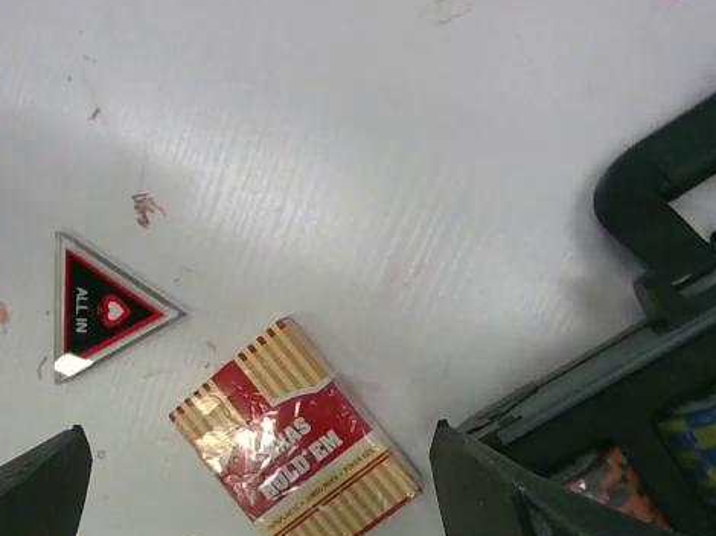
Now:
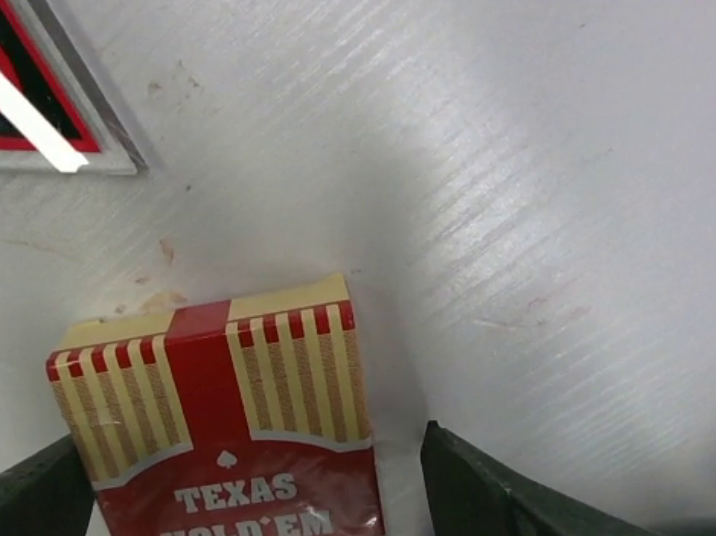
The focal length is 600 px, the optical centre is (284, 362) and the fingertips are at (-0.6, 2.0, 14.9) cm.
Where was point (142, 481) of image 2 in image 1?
[235, 457]
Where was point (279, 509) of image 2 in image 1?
[307, 441]
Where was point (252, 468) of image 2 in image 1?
[281, 423]
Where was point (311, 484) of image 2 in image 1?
[315, 418]
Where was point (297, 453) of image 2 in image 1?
[297, 403]
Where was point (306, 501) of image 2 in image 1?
[318, 429]
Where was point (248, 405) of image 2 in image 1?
[261, 389]
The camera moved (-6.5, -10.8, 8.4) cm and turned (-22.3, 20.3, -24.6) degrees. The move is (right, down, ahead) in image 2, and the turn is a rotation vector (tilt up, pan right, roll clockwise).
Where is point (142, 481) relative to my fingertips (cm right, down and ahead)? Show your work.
Same point in image 1: (235, 457)
Lens distortion: small
With the camera's turn undone = (235, 457) rotated by (22.3, -20.3, 24.6) degrees = (18, 138)
Disparity in y = 138 - 481 = -343 px
Pixels from centre = 138 - 362 = -224 px
Depth = (focal length · move down - pixels from centre · move ahead) / disparity = (600 · (-10.8) - (-224) · 8.4) / (-343) = (-6480 - (-1881.6)) / (-343) = -4598.4 / (-343) = 13.4 cm
Right of the camera = (x - centre x) · depth / focal length = (142 - 284) · 13.4 / 600 = -3.2 cm
Down from the camera = (y - centre y) · depth / focal length = (481 - 362) · 13.4 / 600 = 2.7 cm
From the fingertips = (right, down, depth) - fingertips = (-3.2, 2.7, 13.4) - (-0.6, 2.0, 14.9) = (-2.6, 0.7, -1.5) cm
Would closing now pinch that exact spot? maybe
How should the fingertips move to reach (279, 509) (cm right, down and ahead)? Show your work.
Same point in image 1: (307, 441)
Lens distortion: small
With the camera's turn undone = (307, 441) rotated by (22.3, -20.3, 24.6) degrees = (104, 160)
Disparity in y = 160 - 509 = -349 px
Pixels from centre = 160 - 362 = -202 px
Depth = (focal length · move down - pixels from centre · move ahead) / disparity = (600 · (-10.8) - (-202) · 8.4) / (-349) = (-6480 - (-1696.8)) / (-349) = -4783.2 / (-349) = 13.7 cm
Right of the camera = (x - centre x) · depth / focal length = (279 - 284) · 13.7 / 600 = -0.1 cm
Down from the camera = (y - centre y) · depth / focal length = (509 - 362) · 13.7 / 600 = 3.4 cm
From the fingertips = (right, down, depth) - fingertips = (-0.1, 3.4, 13.7) - (-0.6, 2.0, 14.9) = (0.5, 1.4, -1.2) cm
Would closing now pinch that exact spot? yes
